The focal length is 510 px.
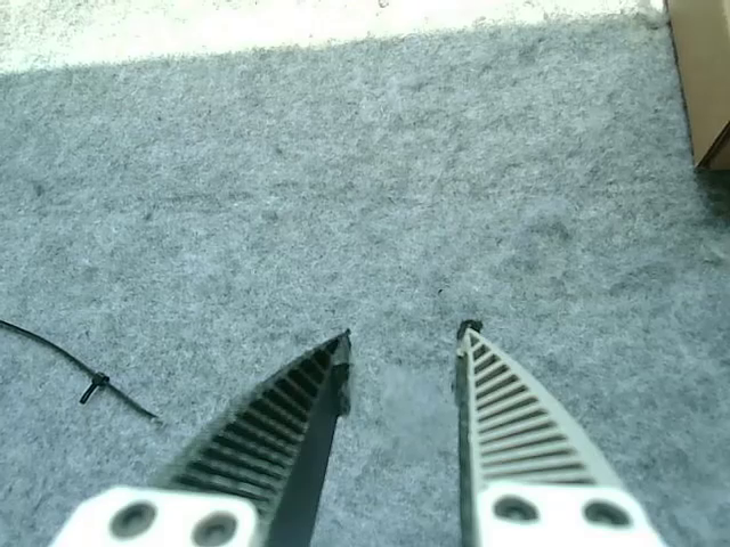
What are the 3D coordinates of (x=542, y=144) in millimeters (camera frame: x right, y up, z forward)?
(73, 52, 211)

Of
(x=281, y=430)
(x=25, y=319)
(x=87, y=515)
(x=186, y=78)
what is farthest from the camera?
(x=186, y=78)

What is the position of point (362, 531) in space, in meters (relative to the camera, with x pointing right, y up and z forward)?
(-0.001, -0.089, 0.177)

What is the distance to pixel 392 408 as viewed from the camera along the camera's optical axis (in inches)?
7.40

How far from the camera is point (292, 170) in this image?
23.2cm

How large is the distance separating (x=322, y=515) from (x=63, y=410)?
120 millimetres

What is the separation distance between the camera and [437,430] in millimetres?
182

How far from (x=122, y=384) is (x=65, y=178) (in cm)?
11.6

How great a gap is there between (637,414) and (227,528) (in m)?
0.15

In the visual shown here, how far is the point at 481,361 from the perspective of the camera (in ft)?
0.40

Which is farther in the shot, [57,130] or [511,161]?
[57,130]

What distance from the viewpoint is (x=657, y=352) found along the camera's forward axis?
0.18 metres

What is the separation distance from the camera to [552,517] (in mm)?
72

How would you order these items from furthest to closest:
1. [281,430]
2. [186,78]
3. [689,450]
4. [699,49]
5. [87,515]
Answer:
[186,78], [699,49], [689,450], [281,430], [87,515]

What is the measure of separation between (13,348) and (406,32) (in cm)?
23.2

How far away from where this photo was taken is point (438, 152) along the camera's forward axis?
0.721 feet

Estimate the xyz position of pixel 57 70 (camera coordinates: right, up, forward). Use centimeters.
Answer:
(-17.2, 11.4, 28.9)

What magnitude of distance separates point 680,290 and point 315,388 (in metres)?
0.14

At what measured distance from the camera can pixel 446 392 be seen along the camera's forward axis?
0.609 feet

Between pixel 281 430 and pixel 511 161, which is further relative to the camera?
pixel 511 161

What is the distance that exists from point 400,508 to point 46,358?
166mm

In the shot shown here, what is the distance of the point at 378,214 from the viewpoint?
216 mm

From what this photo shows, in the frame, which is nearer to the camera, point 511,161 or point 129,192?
point 511,161
